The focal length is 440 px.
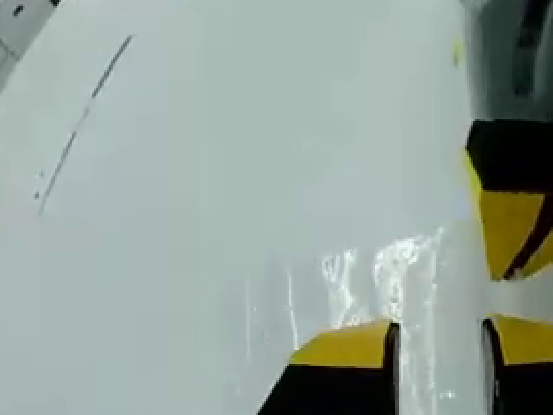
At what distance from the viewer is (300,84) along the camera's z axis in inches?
14.01

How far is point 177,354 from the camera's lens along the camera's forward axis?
0.30 m

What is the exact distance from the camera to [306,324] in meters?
0.26

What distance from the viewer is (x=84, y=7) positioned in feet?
2.80

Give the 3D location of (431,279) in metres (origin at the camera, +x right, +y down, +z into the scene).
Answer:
(0.084, 0.042, 0.231)

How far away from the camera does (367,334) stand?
101 mm

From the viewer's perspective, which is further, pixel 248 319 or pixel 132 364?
pixel 132 364

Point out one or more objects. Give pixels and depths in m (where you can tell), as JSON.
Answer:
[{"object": "white table", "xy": [205, 121], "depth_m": 0.399}, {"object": "clear resealable bag", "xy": [381, 281]}]

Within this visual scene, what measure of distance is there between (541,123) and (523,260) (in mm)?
54

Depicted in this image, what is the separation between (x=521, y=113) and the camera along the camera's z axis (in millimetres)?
94

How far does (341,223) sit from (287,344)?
0.279 feet

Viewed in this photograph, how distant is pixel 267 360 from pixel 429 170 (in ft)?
0.52

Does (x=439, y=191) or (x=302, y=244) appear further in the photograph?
(x=302, y=244)

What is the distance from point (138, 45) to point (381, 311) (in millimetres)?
500

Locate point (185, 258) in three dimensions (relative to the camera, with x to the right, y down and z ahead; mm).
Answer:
(-73, 41, 337)

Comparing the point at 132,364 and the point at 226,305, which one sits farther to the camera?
the point at 132,364

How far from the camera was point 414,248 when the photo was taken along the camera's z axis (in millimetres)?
244

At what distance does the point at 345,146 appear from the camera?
30.3 cm
